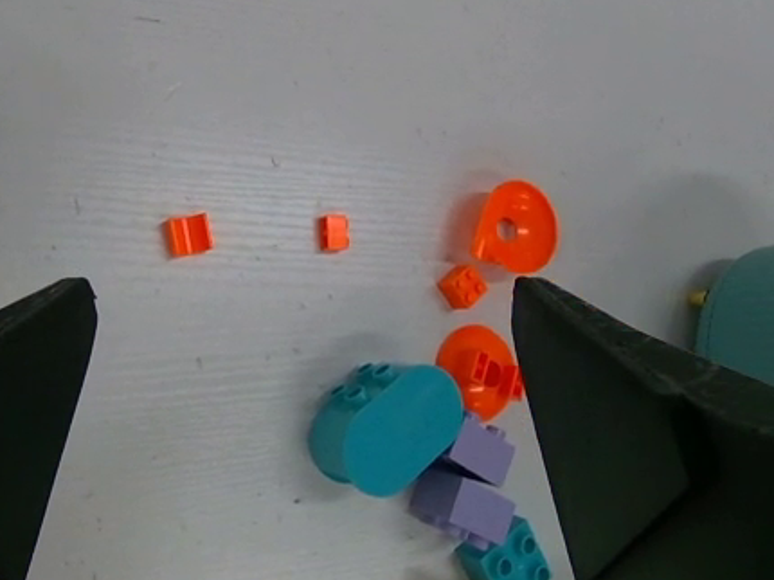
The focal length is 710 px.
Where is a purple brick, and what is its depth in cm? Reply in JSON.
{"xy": [467, 508], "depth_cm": 29.9}
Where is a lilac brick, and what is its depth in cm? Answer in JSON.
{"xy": [477, 454], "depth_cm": 30.5}
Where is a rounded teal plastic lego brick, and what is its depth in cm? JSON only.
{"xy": [382, 427], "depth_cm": 28.6}
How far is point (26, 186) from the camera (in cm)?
27.2
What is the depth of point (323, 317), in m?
0.317
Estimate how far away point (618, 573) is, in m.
0.097
